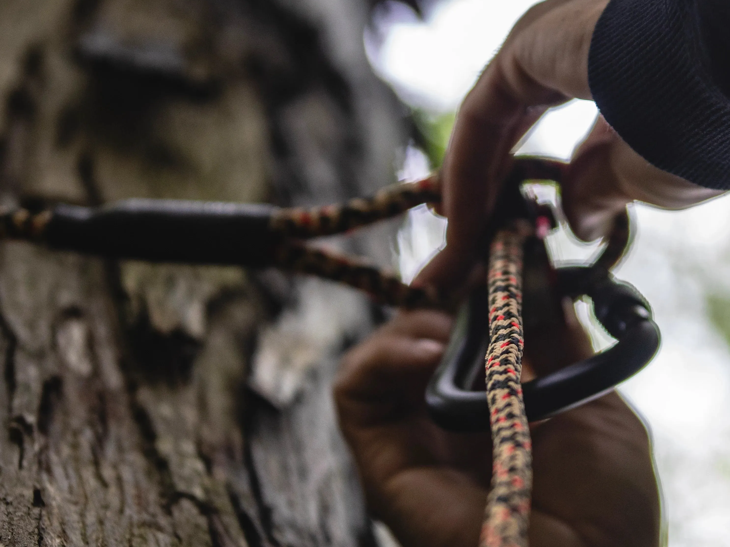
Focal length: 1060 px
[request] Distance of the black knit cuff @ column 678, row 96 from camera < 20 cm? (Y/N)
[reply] N
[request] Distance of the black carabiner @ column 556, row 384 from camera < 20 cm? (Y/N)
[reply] N
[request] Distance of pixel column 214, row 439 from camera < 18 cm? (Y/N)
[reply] N
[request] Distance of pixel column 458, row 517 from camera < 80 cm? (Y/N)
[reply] Y
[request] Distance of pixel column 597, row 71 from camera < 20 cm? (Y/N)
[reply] N
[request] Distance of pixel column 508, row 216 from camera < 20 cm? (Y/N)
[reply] N
